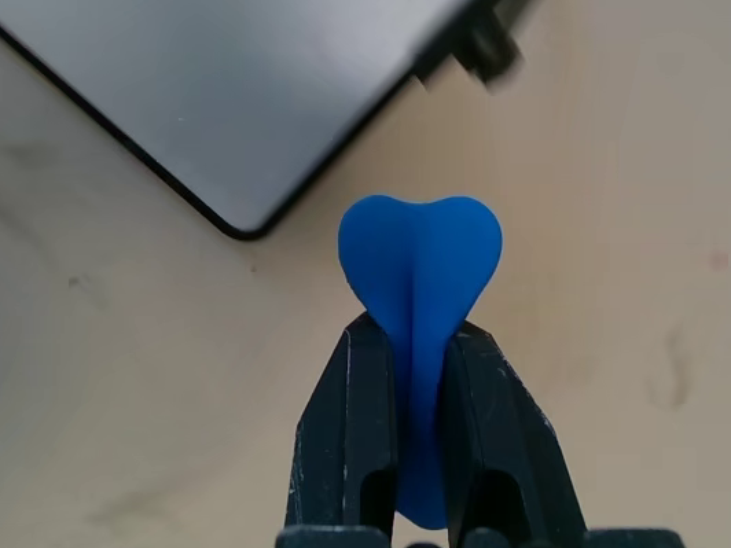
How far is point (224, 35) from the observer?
0.17m

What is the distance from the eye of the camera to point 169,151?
0.20m

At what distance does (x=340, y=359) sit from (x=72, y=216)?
14.7 centimetres

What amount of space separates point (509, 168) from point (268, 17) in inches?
4.52

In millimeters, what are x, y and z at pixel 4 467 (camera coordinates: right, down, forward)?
(-132, 71, 194)

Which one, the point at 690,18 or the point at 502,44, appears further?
the point at 690,18

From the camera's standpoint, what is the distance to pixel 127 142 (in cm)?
19.8

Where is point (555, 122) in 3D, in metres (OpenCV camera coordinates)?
(0.081, -0.064, 0.230)

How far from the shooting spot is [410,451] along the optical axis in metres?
0.11

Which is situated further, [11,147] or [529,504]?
[11,147]

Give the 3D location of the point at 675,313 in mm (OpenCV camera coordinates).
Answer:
(145, 19, 249)

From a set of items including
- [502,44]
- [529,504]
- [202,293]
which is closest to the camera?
[529,504]

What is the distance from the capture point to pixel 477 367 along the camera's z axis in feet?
0.31

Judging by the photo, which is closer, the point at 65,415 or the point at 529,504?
the point at 529,504

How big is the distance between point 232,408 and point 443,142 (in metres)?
0.14

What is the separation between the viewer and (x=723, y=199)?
0.25 m

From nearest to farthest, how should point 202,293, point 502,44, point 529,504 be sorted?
point 529,504, point 502,44, point 202,293

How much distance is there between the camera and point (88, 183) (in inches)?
7.77

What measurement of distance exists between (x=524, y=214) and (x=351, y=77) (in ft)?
0.34

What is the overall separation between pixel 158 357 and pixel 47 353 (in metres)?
0.04

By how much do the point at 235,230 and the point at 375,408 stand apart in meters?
0.14

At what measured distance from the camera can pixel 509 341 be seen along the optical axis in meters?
0.23

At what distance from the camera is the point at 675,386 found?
251 millimetres
